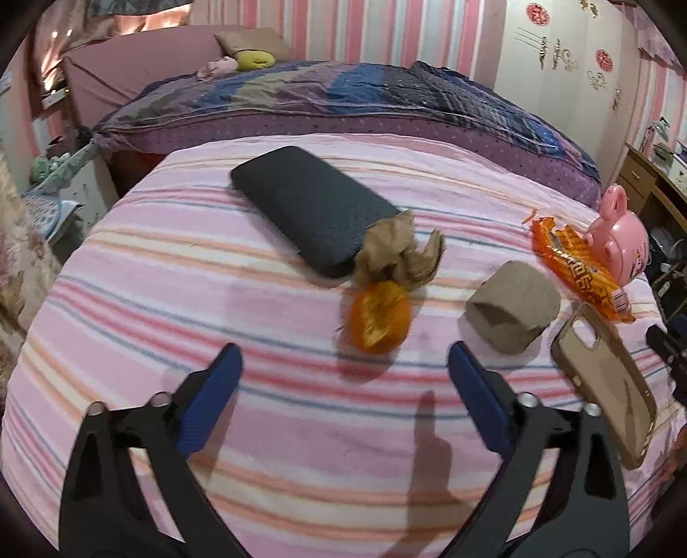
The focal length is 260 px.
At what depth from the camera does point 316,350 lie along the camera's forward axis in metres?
0.134

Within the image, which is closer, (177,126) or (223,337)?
(223,337)

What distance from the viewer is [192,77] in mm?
1028

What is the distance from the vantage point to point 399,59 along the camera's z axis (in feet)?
5.988

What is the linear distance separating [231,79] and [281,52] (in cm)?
151.8

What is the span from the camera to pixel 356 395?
119 millimetres

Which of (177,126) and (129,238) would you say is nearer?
(129,238)

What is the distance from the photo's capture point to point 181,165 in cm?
26.1

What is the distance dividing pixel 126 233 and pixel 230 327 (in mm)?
156

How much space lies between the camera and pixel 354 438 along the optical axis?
104 mm

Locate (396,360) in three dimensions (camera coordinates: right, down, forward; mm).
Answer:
(28, 46, 132)

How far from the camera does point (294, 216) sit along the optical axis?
18.2cm

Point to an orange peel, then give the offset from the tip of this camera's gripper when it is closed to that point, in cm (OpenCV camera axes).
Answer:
(380, 320), offset (1.8, -1.3, -0.8)

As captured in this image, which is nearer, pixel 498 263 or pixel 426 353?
pixel 426 353

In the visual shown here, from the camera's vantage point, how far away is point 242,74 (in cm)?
91.5

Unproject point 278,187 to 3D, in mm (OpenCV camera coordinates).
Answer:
(-52, -69, 201)

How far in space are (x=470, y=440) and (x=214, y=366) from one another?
122 mm

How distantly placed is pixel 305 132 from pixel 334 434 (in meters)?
0.739
